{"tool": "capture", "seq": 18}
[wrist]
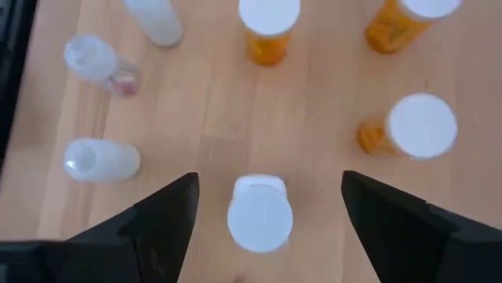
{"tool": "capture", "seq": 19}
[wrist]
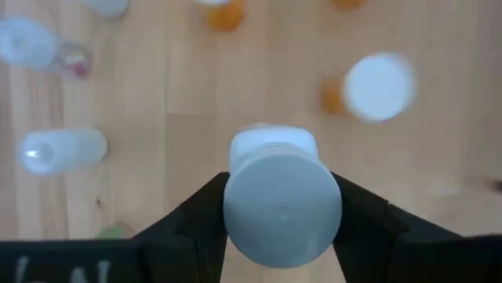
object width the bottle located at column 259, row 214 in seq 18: 3.8 centimetres
